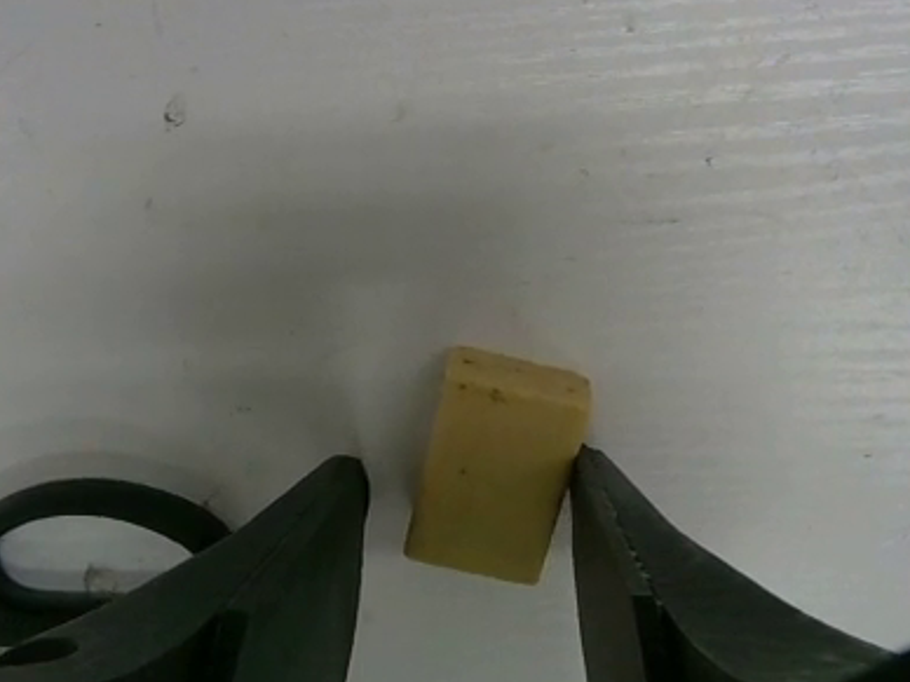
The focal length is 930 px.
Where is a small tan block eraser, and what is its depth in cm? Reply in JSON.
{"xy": [512, 415], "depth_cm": 13.7}
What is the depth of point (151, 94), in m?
0.129
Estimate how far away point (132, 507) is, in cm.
14.8
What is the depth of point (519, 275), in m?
0.137
